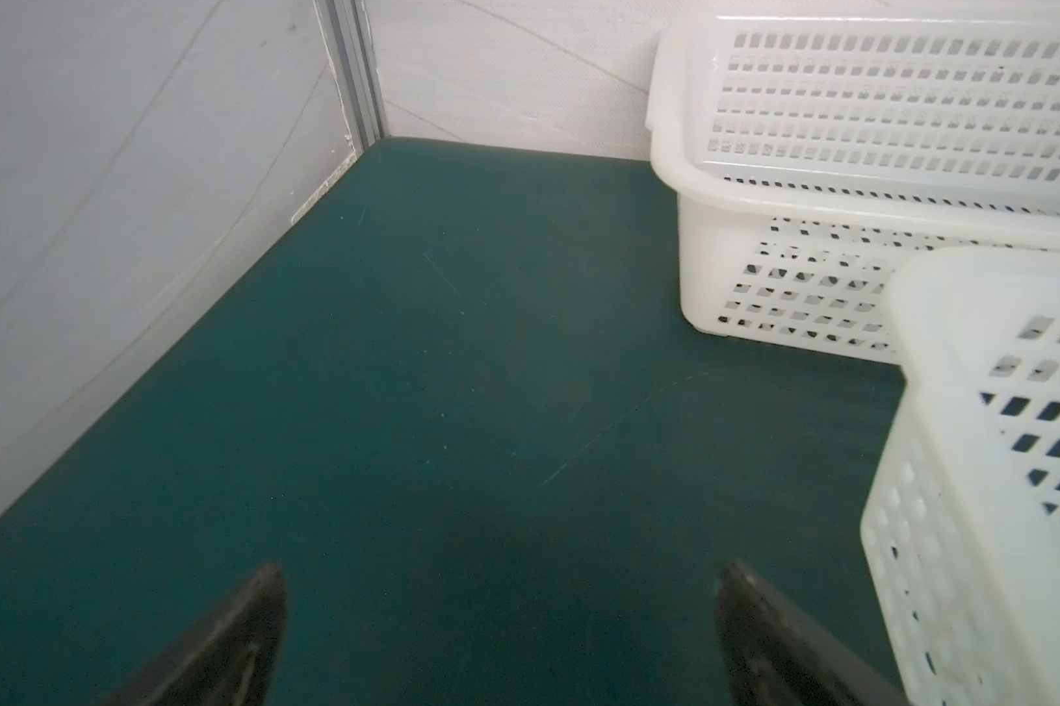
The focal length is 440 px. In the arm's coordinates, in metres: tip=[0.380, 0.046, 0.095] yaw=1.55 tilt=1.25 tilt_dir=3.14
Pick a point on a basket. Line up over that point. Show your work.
Basket: pixel (997, 510)
Where the gripper would land: (504, 677)
Gap right in the picture: about 0.115 m
Gap up in the picture: about 0.013 m
Picture right, in the arm's axes = (cos(yaw), sin(yaw)) = (cos(1.55), sin(1.55)) = (0.021, 1.000)
Picture up, in the arm's axes = (-sin(yaw), cos(yaw)) = (-1.000, 0.021)
Move = gap right * picture right + gap up * picture up = 0.115 * (0.021, 1.000) + 0.013 * (-1.000, 0.021) = (-0.011, 0.115) m
New position = tip + move = (0.380, 0.046) + (-0.011, 0.115) = (0.369, 0.161) m
Distance to move = sqrt((-0.011)^2 + 0.115^2) = 0.116 m
Lined up before moving (within 0.02 m)? 0.116 >= 0.02, so no
